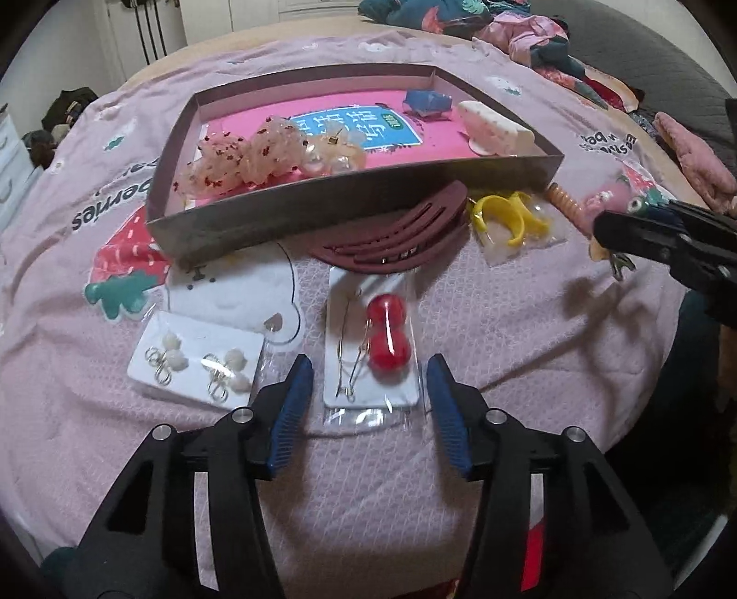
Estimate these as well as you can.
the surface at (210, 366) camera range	104 millimeters
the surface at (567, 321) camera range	133 millimeters
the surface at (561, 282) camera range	148 millimeters
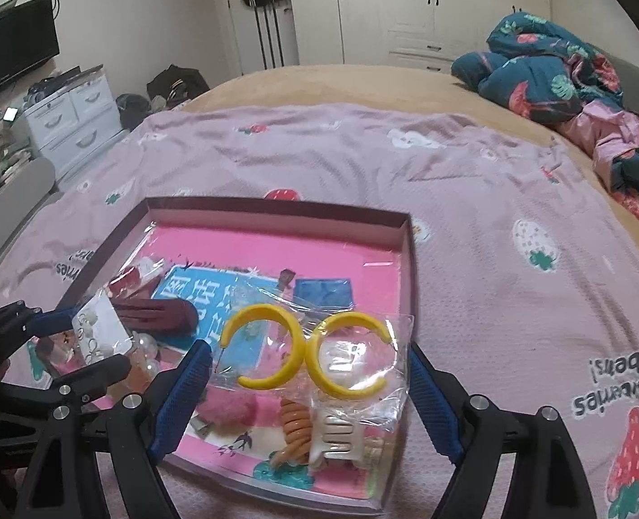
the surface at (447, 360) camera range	170 millimeters
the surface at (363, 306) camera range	210 millimeters
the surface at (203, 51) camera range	2055 millimeters
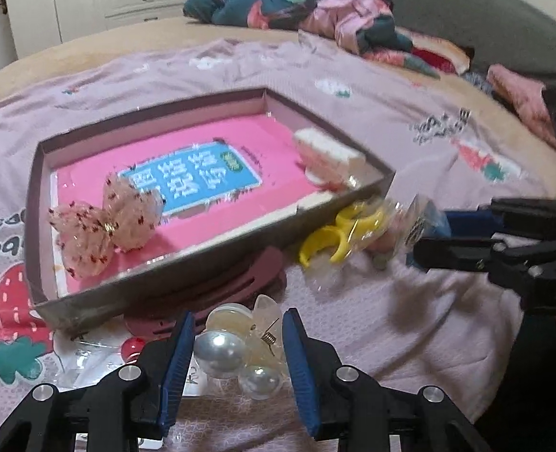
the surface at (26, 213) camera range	162 millimeters
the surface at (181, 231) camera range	220 millimeters
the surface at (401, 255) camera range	162 millimeters
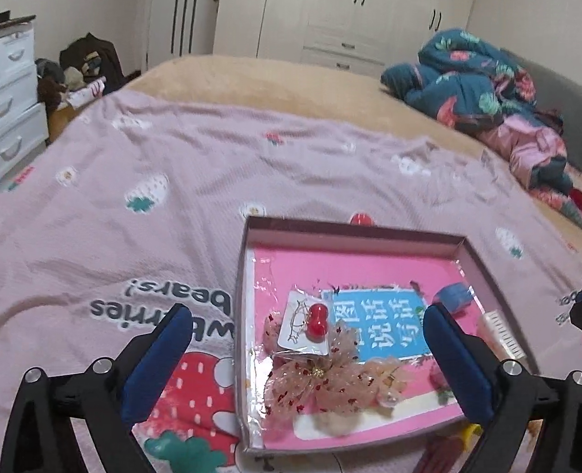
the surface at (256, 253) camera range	307 millimeters
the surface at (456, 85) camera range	944 millimeters
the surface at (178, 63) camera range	1038 millimeters
